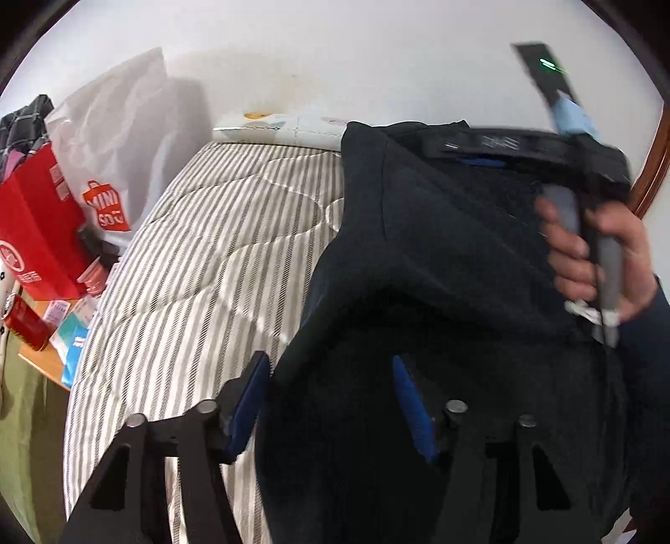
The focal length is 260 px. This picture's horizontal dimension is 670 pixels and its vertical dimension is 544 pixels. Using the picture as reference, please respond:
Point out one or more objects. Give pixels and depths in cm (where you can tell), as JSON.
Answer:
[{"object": "red paper shopping bag", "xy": [34, 234]}, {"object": "red logo", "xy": [107, 206]}, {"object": "striped grey-and-white quilted mattress", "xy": [201, 268], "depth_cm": 18.0}]

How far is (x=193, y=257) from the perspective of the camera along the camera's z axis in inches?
7.25

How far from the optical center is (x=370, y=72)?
262mm

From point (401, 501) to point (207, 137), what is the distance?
482mm

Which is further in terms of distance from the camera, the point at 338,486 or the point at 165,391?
the point at 165,391

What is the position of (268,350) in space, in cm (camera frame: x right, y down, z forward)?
(-3.9, 3.6, 15.4)

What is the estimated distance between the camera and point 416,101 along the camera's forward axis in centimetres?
29.1

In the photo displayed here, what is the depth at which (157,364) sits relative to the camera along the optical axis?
13.3cm

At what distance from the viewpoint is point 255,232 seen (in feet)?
0.685

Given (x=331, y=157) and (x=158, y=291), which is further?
(x=331, y=157)

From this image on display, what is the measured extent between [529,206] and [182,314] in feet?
1.533

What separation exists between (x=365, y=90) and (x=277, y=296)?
0.320 m

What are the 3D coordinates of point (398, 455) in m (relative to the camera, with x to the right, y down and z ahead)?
(0.035, 0.087, 0.114)

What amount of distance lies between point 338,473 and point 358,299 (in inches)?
3.61

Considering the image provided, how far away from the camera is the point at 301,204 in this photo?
23.8 centimetres

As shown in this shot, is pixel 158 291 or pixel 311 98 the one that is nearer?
pixel 158 291

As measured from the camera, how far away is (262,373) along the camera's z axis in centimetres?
10.1

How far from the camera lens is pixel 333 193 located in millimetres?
257
